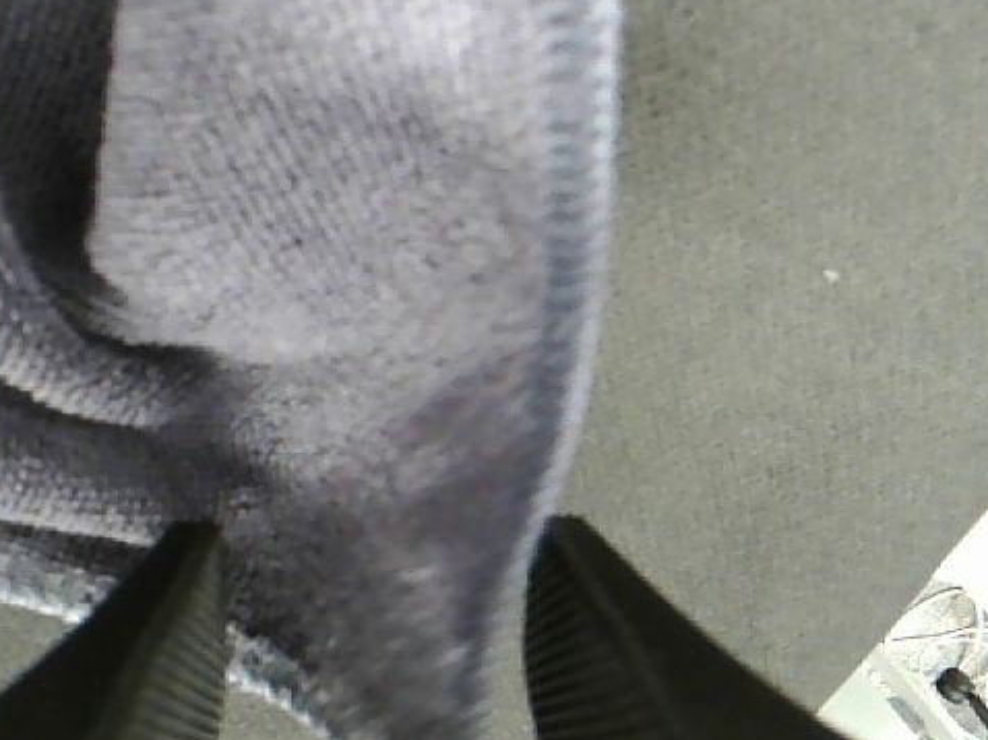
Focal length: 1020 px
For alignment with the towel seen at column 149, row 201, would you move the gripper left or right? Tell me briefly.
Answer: Going by the photo, left.
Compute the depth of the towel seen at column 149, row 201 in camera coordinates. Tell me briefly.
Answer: About 100 mm from the camera.
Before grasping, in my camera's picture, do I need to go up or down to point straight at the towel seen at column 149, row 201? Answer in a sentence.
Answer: Shift up, then it points at the towel seen at column 149, row 201.
